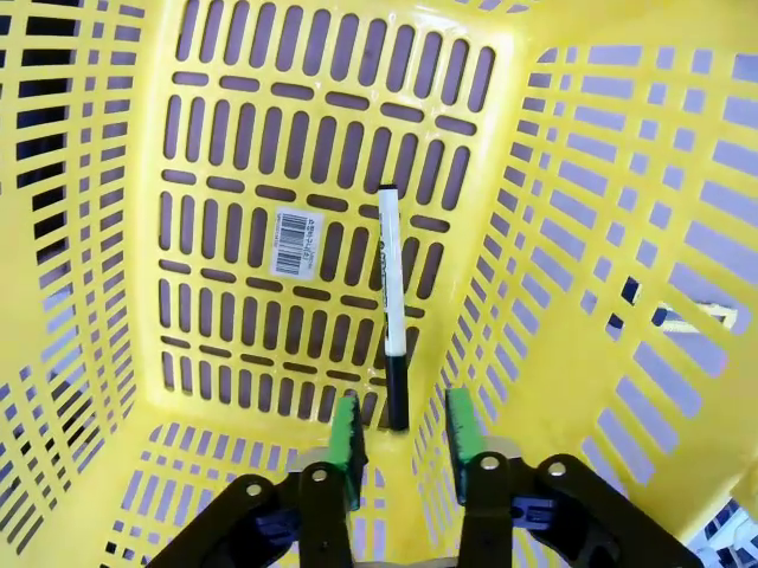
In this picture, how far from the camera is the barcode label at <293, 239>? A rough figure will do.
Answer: approx. 0.23 m
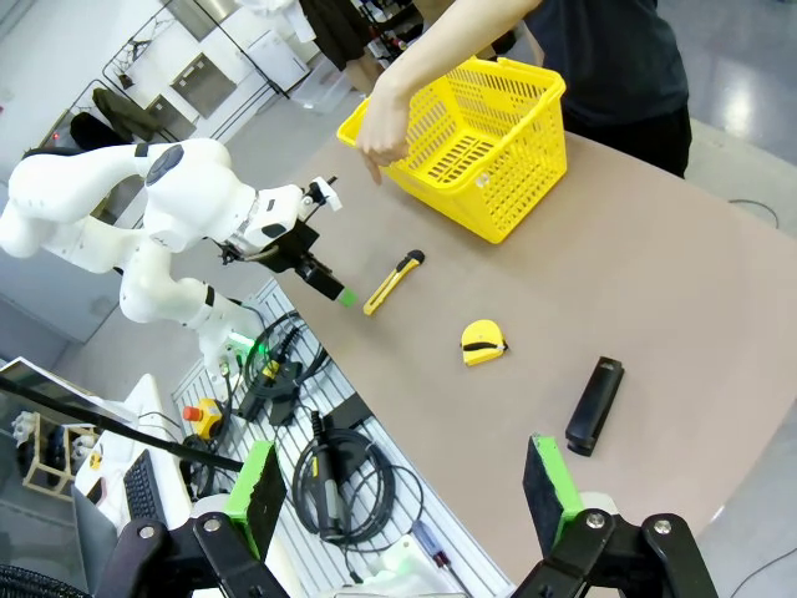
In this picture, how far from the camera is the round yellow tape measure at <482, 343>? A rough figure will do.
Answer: approx. 0.62 m
